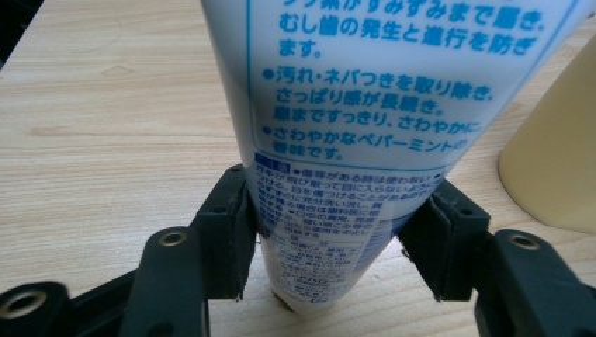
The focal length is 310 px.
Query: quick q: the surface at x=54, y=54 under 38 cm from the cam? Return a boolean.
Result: True
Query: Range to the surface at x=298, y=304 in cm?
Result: Approximately 10.7 cm.
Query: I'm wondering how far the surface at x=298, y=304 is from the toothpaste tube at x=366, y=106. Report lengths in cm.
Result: Approximately 8.4 cm.
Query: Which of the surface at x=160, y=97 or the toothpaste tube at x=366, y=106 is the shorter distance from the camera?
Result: The toothpaste tube at x=366, y=106.
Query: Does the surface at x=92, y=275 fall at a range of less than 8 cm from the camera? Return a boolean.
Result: False
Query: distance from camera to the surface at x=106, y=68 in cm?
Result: Approximately 22.4 cm.
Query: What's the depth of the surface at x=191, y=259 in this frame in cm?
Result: Approximately 6.1 cm.
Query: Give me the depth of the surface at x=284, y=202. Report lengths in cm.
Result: Approximately 6.6 cm.
